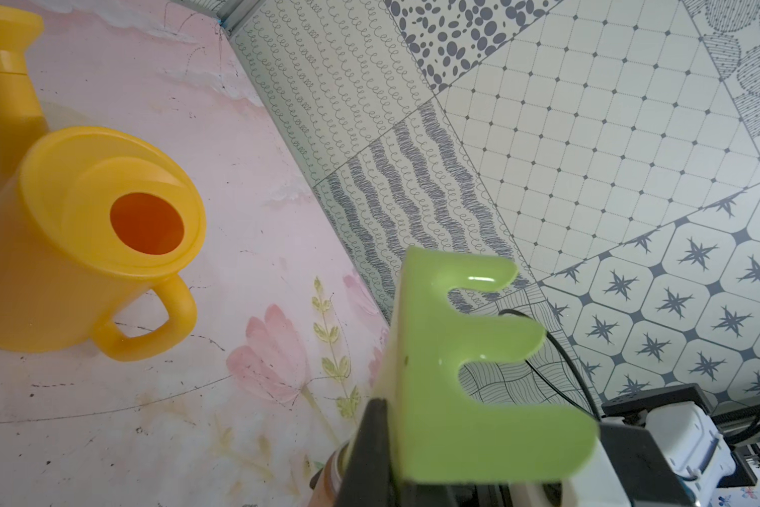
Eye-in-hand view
L/R of the yellow watering can w.r.t. gripper	Left
the yellow watering can approach depth from the fingertips	95 mm
